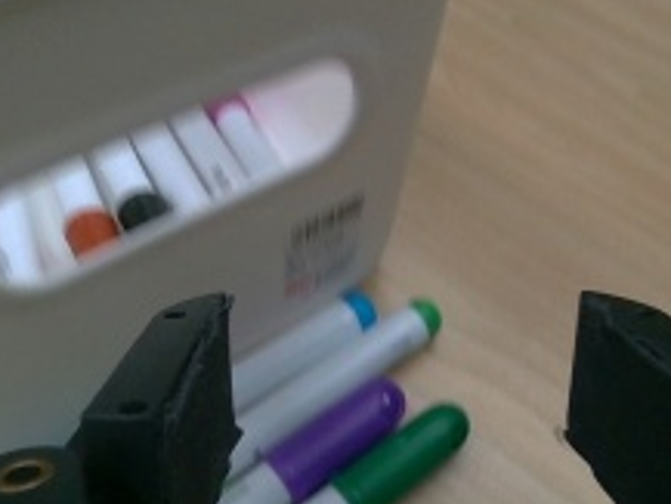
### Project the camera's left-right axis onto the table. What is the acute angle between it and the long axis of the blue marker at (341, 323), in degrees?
Approximately 37 degrees

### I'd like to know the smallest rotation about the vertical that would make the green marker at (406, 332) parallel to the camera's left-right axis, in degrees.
Approximately 38 degrees

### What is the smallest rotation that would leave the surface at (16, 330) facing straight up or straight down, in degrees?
Approximately 87 degrees

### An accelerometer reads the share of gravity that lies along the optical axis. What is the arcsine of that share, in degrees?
Approximately 52 degrees

